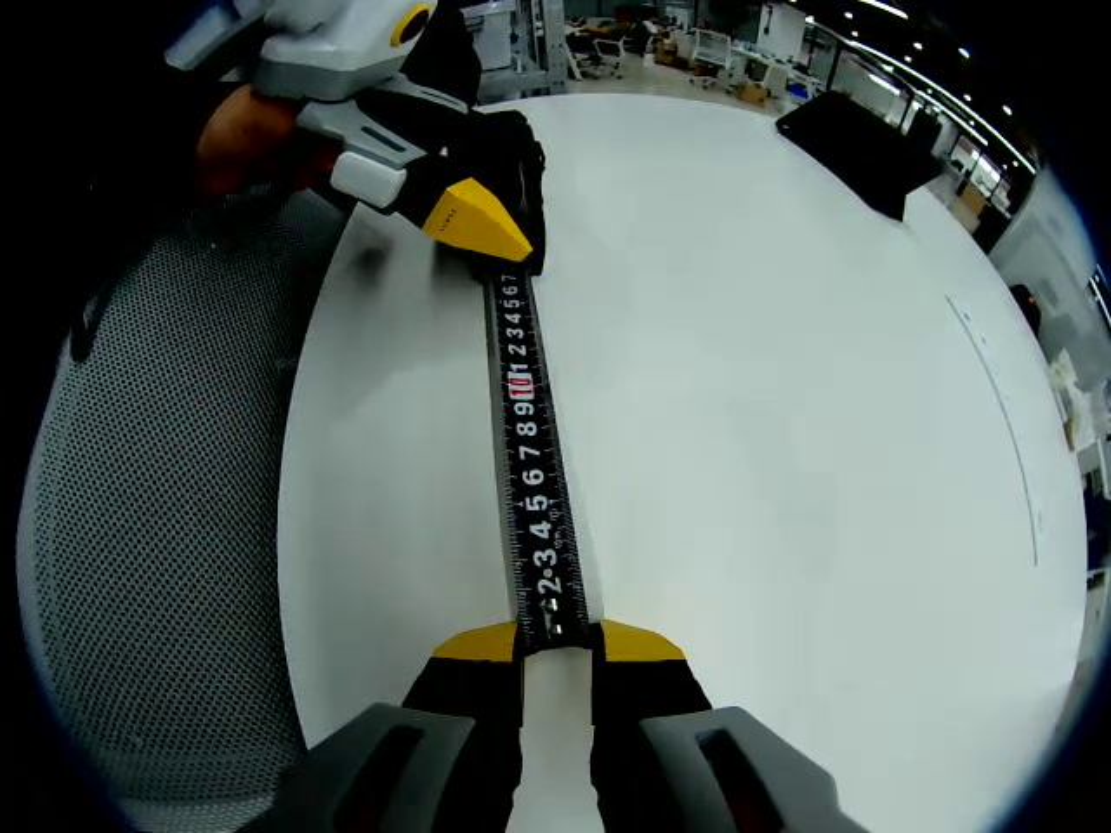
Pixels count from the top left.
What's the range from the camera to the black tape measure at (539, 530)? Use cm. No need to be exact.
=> 12cm
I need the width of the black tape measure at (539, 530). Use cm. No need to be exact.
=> 2cm
